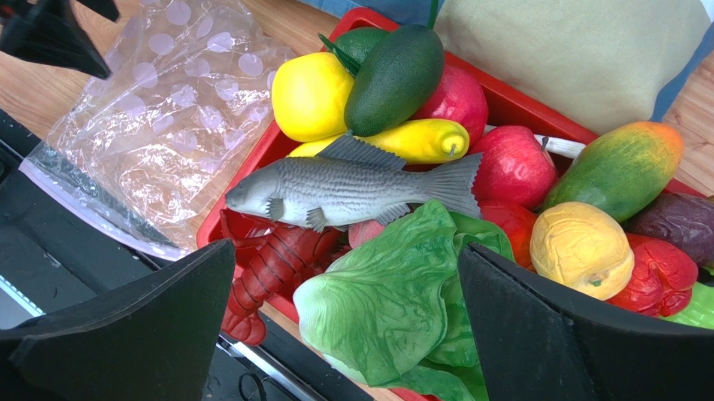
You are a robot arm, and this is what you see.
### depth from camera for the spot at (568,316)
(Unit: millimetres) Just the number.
79

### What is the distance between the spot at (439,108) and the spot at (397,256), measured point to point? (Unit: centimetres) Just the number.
15.0

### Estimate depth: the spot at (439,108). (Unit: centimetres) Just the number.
32.5

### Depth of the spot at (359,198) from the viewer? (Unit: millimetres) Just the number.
296

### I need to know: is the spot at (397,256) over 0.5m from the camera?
no

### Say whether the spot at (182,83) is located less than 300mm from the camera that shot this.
no

